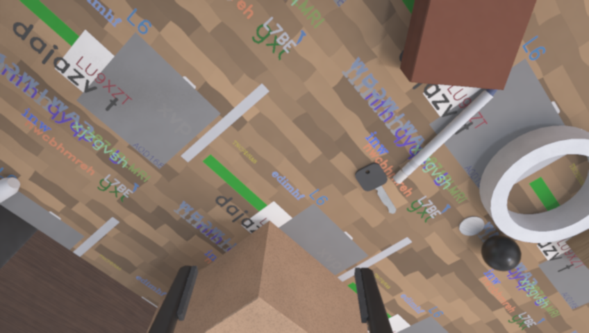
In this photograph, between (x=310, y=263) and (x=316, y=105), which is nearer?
(x=316, y=105)

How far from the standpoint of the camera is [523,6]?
22.6 centimetres

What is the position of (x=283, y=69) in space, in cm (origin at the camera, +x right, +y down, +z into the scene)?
(-0.8, -7.4, 28.4)

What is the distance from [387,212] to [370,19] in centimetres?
17.2

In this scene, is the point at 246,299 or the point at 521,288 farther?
the point at 521,288

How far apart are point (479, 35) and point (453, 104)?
68 mm

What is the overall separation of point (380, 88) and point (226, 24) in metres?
0.124

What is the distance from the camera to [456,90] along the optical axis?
28.8cm

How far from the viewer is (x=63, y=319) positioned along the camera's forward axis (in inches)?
73.84

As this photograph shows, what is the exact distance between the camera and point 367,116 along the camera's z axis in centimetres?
30.2

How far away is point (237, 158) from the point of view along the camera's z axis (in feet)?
1.067

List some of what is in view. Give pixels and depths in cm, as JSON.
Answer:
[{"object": "ball", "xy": [501, 253], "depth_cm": 33.3}, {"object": "key", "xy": [375, 182], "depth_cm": 32.9}, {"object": "coin", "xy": [471, 225], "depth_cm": 35.0}, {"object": "pen", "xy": [444, 134], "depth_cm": 29.9}]

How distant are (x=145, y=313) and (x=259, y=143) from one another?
1.821 metres

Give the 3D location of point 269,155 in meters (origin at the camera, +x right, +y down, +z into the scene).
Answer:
(-0.021, -0.010, 0.322)

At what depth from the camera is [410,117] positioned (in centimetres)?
30.1

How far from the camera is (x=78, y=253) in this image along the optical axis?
38.9 cm

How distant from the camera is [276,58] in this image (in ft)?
0.921

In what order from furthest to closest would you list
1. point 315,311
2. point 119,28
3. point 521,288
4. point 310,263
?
1. point 521,288
2. point 310,263
3. point 315,311
4. point 119,28
